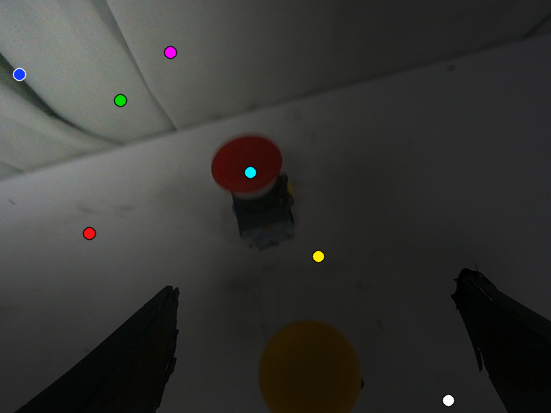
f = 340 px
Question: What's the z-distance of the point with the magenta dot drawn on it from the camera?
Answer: about 21.8 cm

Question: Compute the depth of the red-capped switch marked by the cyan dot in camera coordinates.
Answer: about 17.6 cm

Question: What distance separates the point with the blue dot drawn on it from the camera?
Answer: about 20.9 cm

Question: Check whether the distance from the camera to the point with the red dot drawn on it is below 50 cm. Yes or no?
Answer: yes

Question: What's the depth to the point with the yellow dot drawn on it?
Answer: about 22.6 cm

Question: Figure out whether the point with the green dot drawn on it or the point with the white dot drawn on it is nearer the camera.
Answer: the point with the white dot drawn on it

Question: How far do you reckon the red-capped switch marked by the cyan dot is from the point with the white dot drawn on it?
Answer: about 15.7 cm

